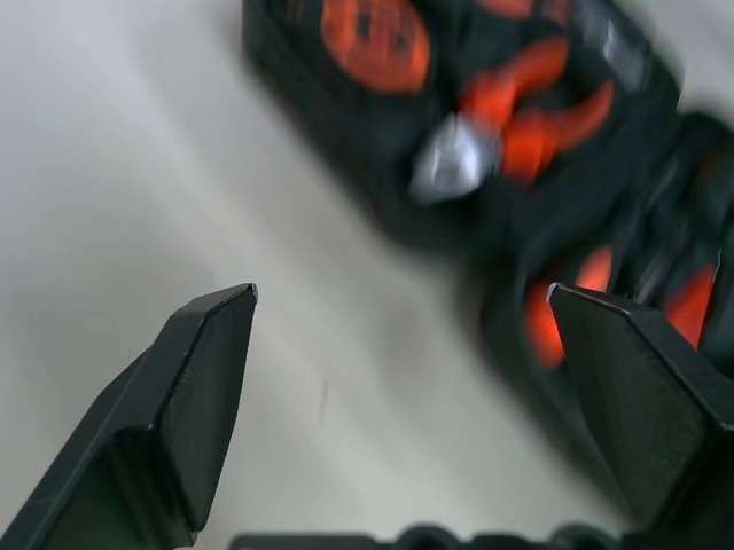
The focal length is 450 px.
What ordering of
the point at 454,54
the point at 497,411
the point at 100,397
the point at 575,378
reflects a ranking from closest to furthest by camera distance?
the point at 100,397
the point at 575,378
the point at 497,411
the point at 454,54

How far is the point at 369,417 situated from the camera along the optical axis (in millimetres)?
130

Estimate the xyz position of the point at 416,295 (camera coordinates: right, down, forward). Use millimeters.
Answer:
(17, 6, 152)

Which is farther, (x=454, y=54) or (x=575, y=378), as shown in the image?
(x=454, y=54)

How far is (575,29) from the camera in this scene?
219 mm

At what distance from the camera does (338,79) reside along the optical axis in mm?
154

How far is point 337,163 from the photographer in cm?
16.0

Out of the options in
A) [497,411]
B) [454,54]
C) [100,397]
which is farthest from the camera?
[454,54]

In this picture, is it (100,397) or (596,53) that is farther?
(596,53)

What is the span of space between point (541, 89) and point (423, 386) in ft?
0.464

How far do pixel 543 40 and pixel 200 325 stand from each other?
0.678ft

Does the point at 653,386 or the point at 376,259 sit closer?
the point at 653,386

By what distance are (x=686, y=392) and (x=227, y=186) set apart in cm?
12.9

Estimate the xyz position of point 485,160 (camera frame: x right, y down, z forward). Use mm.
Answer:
(44, -42, 165)

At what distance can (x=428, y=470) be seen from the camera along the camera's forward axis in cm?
12.9

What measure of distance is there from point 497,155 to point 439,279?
5.3 centimetres

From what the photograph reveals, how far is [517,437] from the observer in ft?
0.467

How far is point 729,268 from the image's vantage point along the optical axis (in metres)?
0.184

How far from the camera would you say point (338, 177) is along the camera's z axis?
0.525 ft

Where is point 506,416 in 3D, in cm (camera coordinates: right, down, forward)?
(4.5, 4.5, 14.4)

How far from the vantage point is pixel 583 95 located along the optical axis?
205 mm

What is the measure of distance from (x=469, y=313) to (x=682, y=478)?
96 mm
